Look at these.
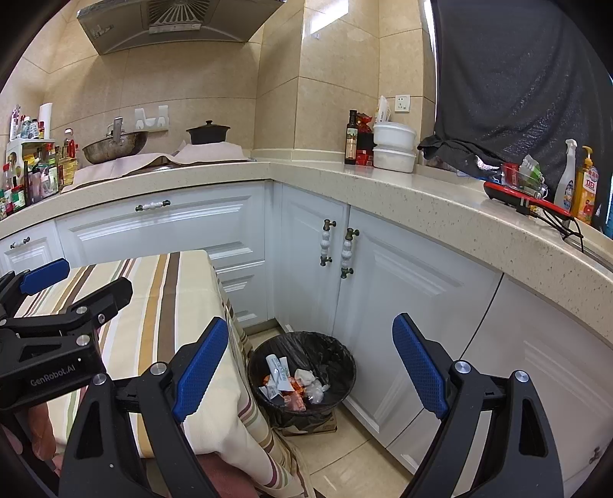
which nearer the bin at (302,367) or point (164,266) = point (164,266)
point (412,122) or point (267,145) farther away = point (267,145)
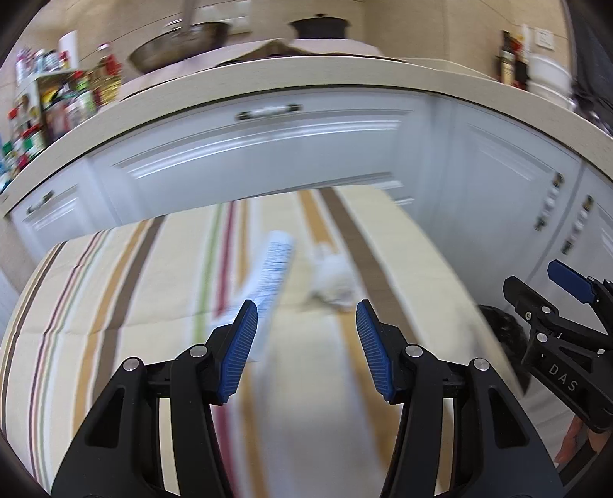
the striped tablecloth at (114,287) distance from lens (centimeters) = 23.4
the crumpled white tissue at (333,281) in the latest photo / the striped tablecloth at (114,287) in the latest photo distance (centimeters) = 28.0
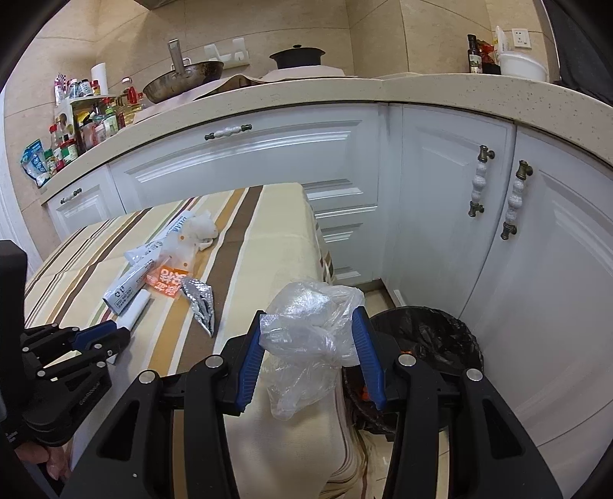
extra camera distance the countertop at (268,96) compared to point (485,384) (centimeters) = 39.3
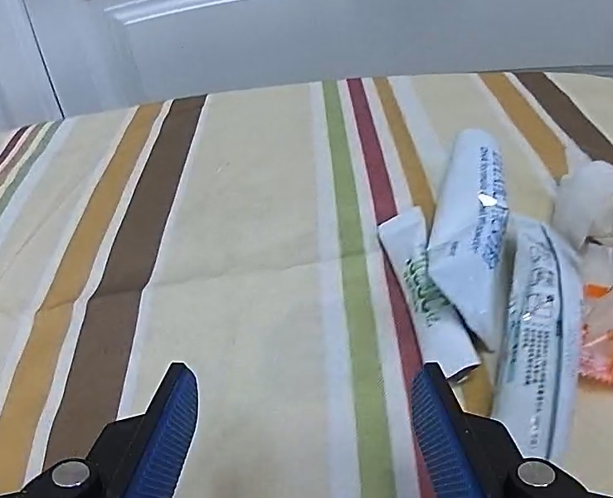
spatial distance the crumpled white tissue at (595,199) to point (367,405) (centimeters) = 14.0
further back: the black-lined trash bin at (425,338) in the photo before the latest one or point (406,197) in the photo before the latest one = point (406,197) in the photo before the latest one
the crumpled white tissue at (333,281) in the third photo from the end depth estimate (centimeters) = 18.1
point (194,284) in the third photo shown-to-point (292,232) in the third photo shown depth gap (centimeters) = 8.3
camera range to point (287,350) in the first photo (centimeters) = 62.5
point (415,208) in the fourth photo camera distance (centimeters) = 26.8
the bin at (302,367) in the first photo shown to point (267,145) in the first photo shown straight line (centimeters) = 99.1
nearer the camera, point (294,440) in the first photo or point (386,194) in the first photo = point (386,194) in the first photo
